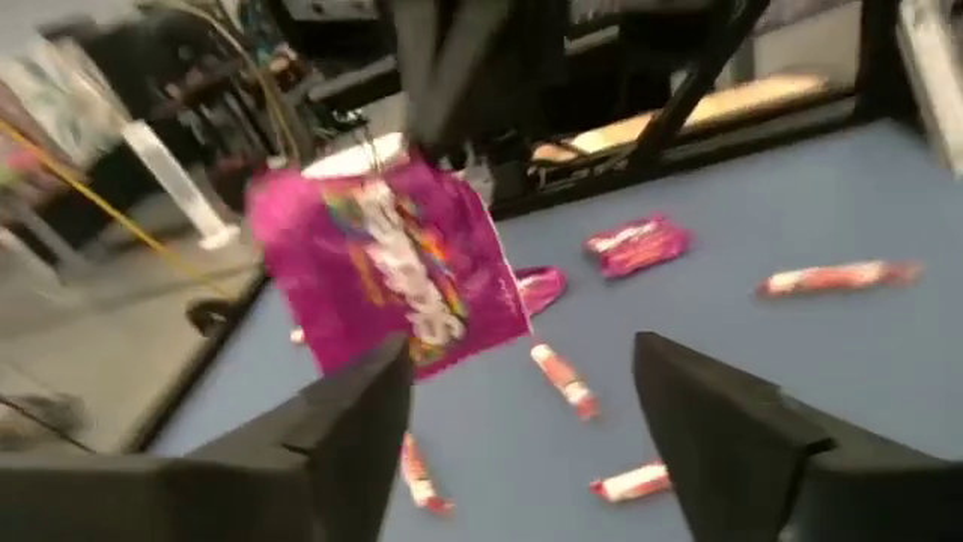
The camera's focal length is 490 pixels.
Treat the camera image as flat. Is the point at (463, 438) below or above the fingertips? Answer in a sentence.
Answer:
In the camera image, the point at (463, 438) is below the fingertips.
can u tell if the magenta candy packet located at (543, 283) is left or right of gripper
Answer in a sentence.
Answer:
Pretty sure it's right.
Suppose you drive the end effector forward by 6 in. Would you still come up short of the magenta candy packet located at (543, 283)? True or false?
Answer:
True.
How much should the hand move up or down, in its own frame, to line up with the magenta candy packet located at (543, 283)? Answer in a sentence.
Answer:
The gripper should go 4.0 in down.
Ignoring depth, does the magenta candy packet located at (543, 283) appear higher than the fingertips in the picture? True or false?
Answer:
True.
